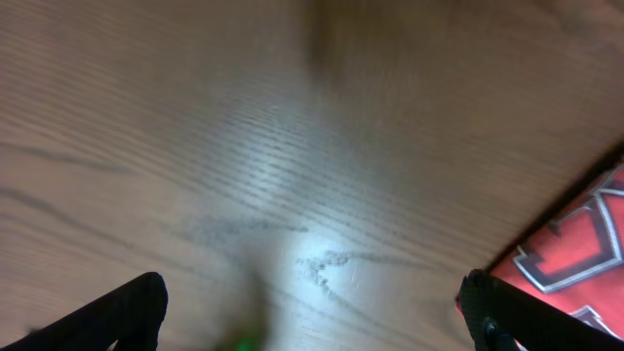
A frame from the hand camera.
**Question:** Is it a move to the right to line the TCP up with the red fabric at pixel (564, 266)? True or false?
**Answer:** true

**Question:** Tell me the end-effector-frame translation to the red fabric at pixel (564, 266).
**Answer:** right: 6.5 inches, then down: 2.9 inches, then forward: 3.5 inches

